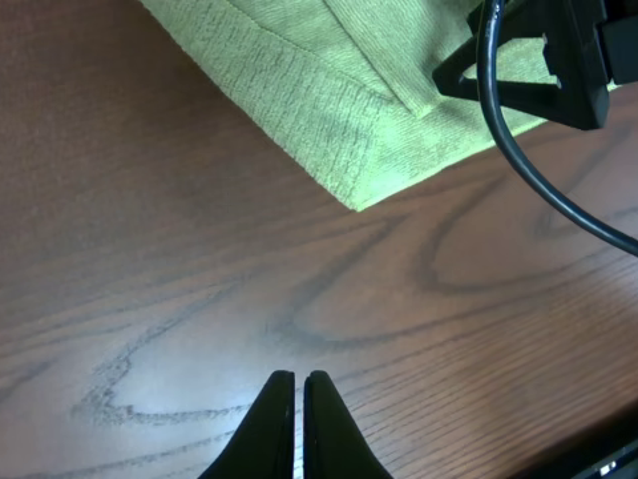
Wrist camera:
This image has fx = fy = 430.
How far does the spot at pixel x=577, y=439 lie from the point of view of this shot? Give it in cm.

32.4 centimetres

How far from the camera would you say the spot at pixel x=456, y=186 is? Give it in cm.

28.8 centimetres

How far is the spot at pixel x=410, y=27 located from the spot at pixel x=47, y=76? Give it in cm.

20.1 centimetres

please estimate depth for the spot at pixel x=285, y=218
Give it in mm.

258 millimetres

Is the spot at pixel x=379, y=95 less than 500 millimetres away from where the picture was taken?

yes

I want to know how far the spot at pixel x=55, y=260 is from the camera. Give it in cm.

22.5 centimetres

